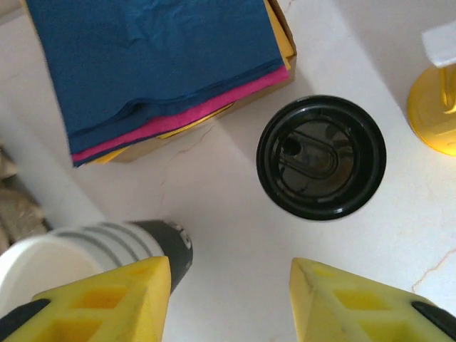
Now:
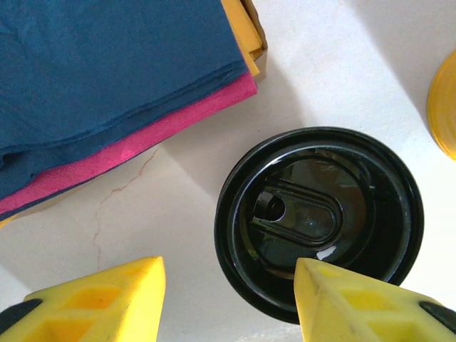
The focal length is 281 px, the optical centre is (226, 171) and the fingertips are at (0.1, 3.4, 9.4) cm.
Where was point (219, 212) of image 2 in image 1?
[259, 146]
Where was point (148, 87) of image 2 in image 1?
[223, 71]
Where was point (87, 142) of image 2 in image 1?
[181, 103]
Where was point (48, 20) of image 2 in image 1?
[169, 32]
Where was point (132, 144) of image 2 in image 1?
[208, 106]
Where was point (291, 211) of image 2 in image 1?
[304, 152]
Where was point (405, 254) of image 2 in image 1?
[374, 182]
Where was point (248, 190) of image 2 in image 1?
[278, 132]
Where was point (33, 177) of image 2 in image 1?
[146, 121]
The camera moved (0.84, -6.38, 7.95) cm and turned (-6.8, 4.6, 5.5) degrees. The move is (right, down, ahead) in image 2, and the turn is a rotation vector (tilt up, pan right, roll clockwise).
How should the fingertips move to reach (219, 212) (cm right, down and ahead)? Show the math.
In image 1: (259, 146)
Lens distortion: small
With the camera's turn undone = (259, 146) rotated by (6.8, -4.6, -5.5) degrees = (233, 110)
Disparity in y = 110 − 212 = -102 px
Pixels from centre = 110 − 171 = -61 px
Depth = (focal length × move down − pixels from centre × move ahead) / disparity = (281 × (-6.38) − (-61) × 7.95) / (-102) = (-1792.78 − (-484.95)) / (-102) = -1307.83 / (-102) = 12.8 cm
Right of the camera = (x − centre x) × depth / focal length = (219 − 226) × 12.8 / 281 = -0.3 cm
Down from the camera = (y − centre y) × depth / focal length = (212 − 171) × 12.8 / 281 = 1.9 cm
Offset = (right, down, depth) − fingertips = (-0.3, 1.9, 12.8) − (0.1, 3.4, 9.4) = (-0.4, -1.5, 3.4) cm
Would closing now pinch that exact spot? no
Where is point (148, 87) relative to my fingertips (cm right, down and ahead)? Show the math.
In image 1: (223, 71)
Lens distortion: small
With the camera's turn undone = (223, 71) rotated by (6.8, -4.6, -5.5) degrees = (188, 33)
Disparity in y = 33 − 87 = -54 px
Pixels from centre = 33 − 171 = -138 px
Depth = (focal length × move down − pixels from centre × move ahead) / disparity = (281 × (-6.38) − (-138) × 7.95) / (-54) = (-1792.78 − (-1097.1)) / (-54) = -695.68 / (-54) = 12.9 cm
Right of the camera = (x − centre x) × depth / focal length = (148 − 226) × 12.9 / 281 = -3.6 cm
Down from the camera = (y − centre y) × depth / focal length = (87 − 171) × 12.9 / 281 = -3.9 cm
Offset = (right, down, depth) − fingertips = (-3.6, -3.9, 12.9) − (0.1, 3.4, 9.4) = (-3.7, -7.3, 3.5) cm
Would closing now pinch that exact spot? no
